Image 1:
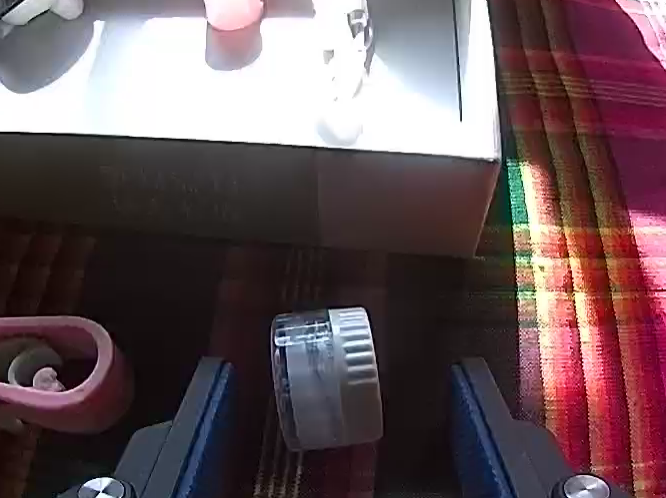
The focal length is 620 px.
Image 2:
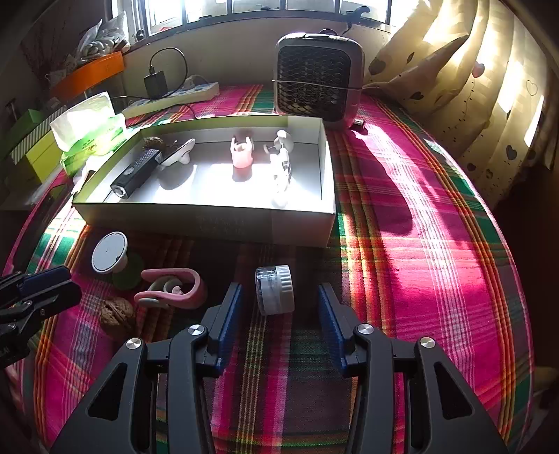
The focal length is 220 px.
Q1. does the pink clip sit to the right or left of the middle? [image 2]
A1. left

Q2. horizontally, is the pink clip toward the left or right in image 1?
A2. left

